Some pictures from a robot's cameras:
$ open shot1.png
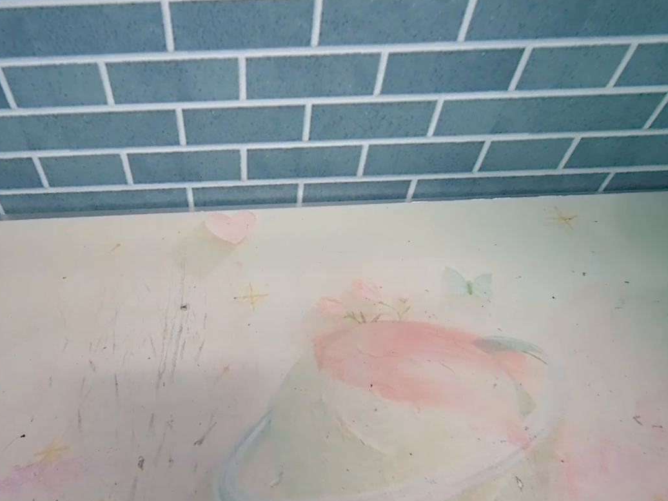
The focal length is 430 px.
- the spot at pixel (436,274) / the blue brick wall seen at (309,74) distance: 202 millimeters
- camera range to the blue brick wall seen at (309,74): 416 millimeters
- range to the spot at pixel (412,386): 337 millimeters
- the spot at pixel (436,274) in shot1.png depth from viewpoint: 425 millimeters
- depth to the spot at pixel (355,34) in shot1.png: 404 millimeters
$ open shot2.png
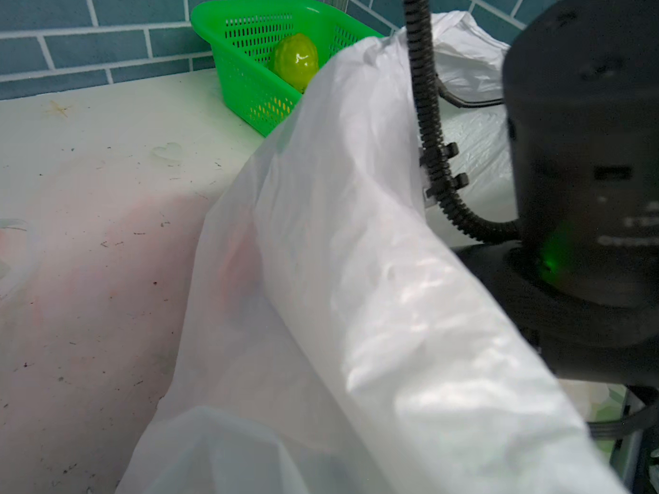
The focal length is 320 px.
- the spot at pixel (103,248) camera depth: 300 millimeters
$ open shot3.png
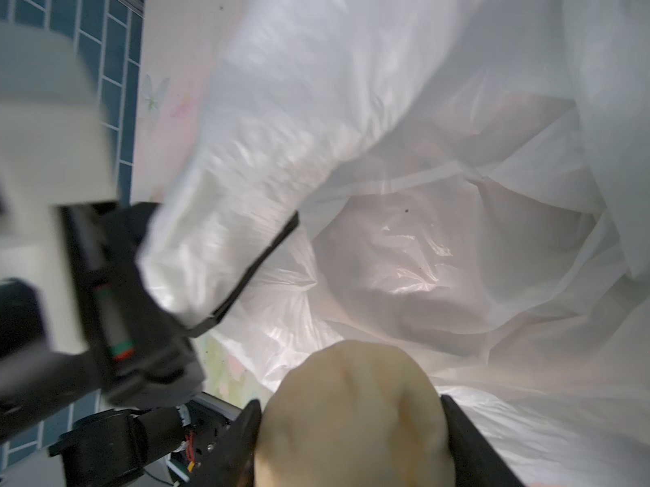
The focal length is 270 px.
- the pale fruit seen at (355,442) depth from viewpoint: 69 millimeters
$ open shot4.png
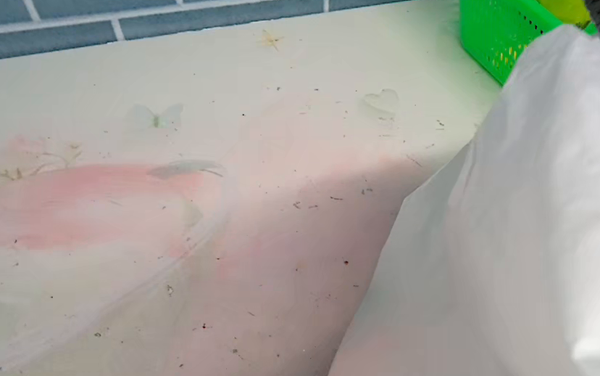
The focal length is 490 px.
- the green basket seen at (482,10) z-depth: 450 millimeters
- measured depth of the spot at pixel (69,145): 428 millimeters
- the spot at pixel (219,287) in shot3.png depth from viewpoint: 116 millimeters
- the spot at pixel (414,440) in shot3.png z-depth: 71 millimeters
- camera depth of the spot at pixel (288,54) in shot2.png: 492 millimeters
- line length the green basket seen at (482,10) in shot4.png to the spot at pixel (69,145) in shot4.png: 357 millimeters
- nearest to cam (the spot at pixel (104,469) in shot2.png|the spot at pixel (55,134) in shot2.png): the spot at pixel (104,469) in shot2.png
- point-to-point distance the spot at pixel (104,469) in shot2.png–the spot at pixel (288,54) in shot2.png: 496 millimeters
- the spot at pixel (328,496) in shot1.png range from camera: 268 millimeters
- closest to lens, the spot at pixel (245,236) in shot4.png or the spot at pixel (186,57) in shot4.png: the spot at pixel (245,236) in shot4.png
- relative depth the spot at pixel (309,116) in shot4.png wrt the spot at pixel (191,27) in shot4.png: -129 millimeters
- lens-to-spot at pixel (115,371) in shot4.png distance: 300 millimeters
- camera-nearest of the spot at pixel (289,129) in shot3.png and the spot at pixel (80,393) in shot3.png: the spot at pixel (289,129) in shot3.png
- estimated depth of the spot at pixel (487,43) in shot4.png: 464 millimeters
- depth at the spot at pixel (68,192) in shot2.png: 329 millimeters
